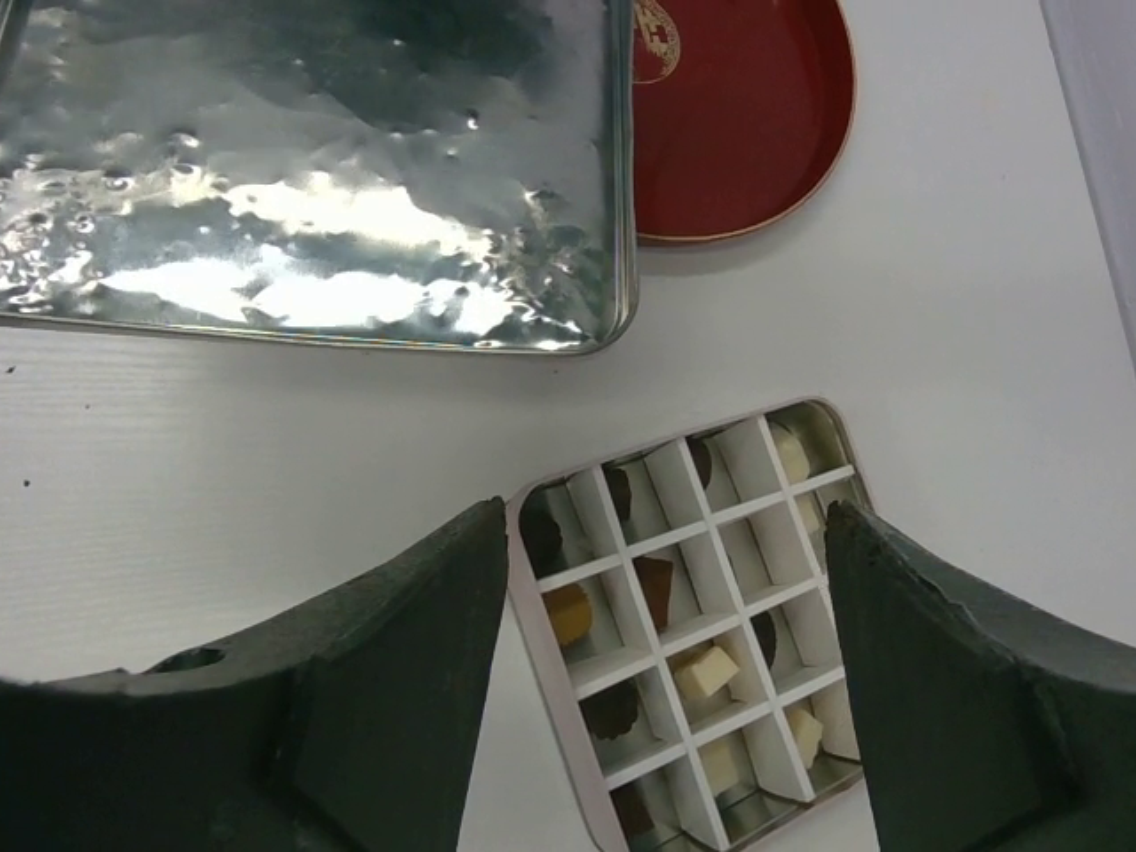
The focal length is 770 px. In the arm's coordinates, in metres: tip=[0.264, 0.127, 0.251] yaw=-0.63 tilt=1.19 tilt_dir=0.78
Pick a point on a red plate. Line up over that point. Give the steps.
Red plate: pixel (741, 61)
Spot straight below the gripper: (475, 587)
Offset right in the image ≈ 0.146 m
Offset up in the image ≈ 0.341 m
Image right, in the arm's axes = (cos(yaw), sin(yaw)) = (cos(-0.63), sin(-0.63)) = (0.808, -0.589)
Image up, in the arm's axes = (-sin(yaw), cos(yaw)) = (0.589, 0.808)
Move = offset right × image right + offset up × image up = 0.146 × (0.808, -0.589) + 0.341 × (0.589, 0.808) = (0.319, 0.190) m
Goal = tip + move = (0.264, 0.127) + (0.319, 0.190) = (0.583, 0.317) m
Length of the move = √(0.319² + 0.190²) = 0.371 m
Lined up to begin with (within 0.02 m)? 0.371 ≥ 0.02, so no
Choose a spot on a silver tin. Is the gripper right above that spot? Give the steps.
Silver tin: pixel (265, 169)
Spot straight below the gripper: (475, 587)
Offset right in the image ≈ -0.090 m
Offset up in the image ≈ 0.103 m
Image right, in the arm's axes = (cos(yaw), sin(yaw)) = (cos(-0.63), sin(-0.63)) = (0.808, -0.589)
Image up, in the arm's axes = (-sin(yaw), cos(yaw)) = (0.589, 0.808)
Move = offset right × image right + offset up × image up = -0.090 × (0.808, -0.589) + 0.103 × (0.589, 0.808) = (-0.012, 0.136) m
Goal = tip + move = (0.264, 0.127) + (-0.012, 0.136) = (0.252, 0.263) m
Length of the move = √((-0.012)² + 0.136²) = 0.137 m
Lined up (within 0.02 m)? 0.137 ≥ 0.02, so no
